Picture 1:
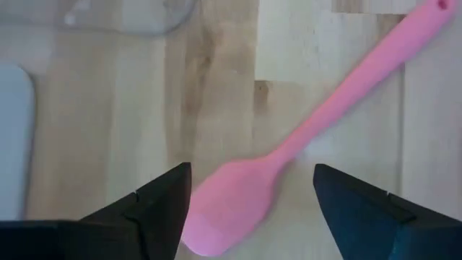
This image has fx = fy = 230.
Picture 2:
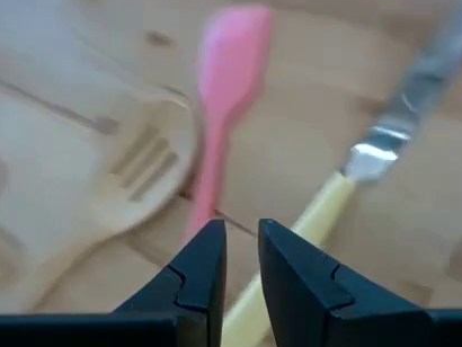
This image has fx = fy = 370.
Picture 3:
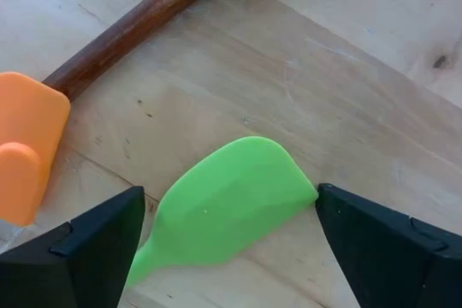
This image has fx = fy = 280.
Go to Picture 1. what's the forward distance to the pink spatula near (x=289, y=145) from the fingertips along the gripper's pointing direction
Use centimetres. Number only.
3.0

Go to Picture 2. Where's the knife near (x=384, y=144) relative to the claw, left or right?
right

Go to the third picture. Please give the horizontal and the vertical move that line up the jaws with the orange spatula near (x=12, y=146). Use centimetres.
left by 7.8, then up by 2.4

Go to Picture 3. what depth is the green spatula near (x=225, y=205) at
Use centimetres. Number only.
10.0

